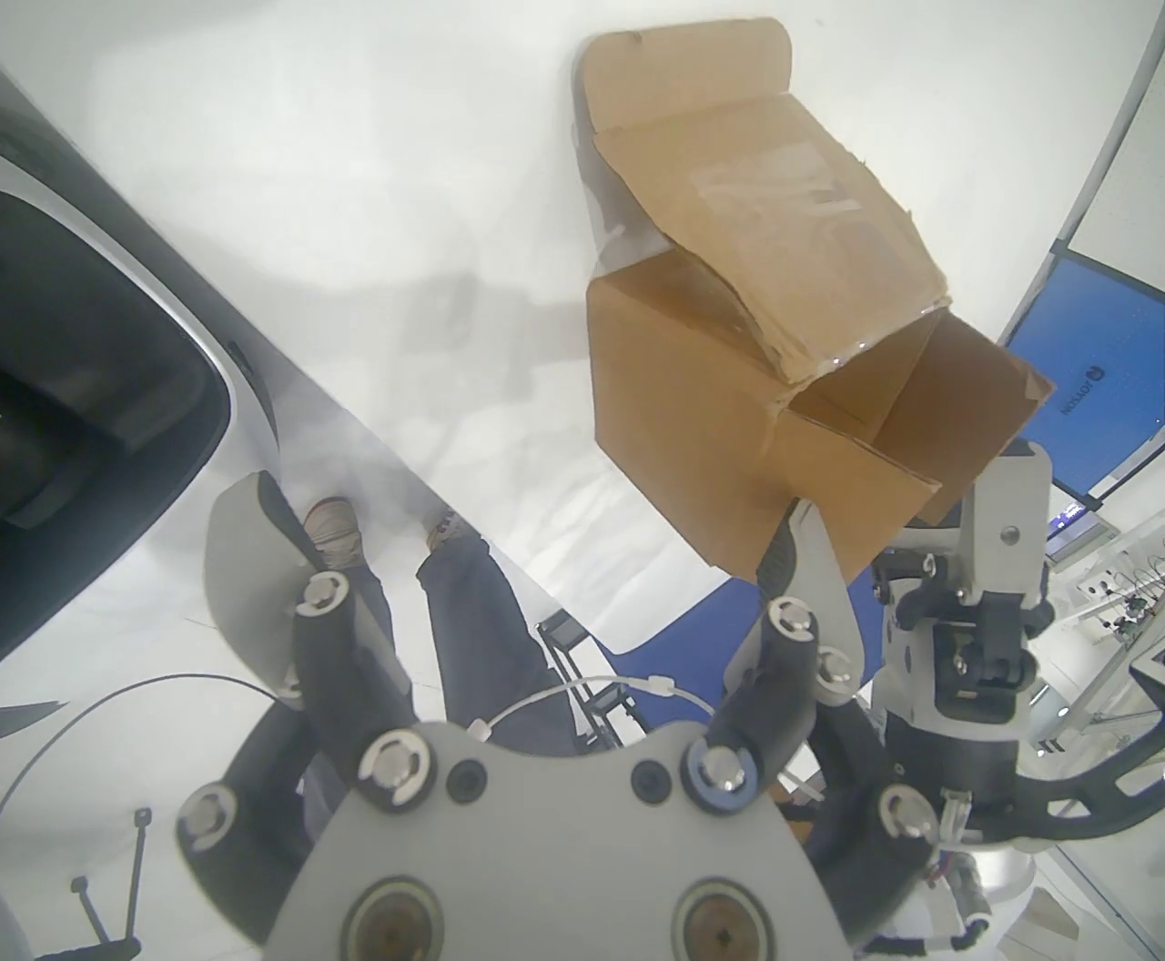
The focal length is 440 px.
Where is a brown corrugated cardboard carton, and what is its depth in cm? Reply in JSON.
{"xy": [795, 271], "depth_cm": 10.4}
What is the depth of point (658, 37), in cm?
10.7
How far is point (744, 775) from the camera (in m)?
0.058
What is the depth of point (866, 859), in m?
0.061
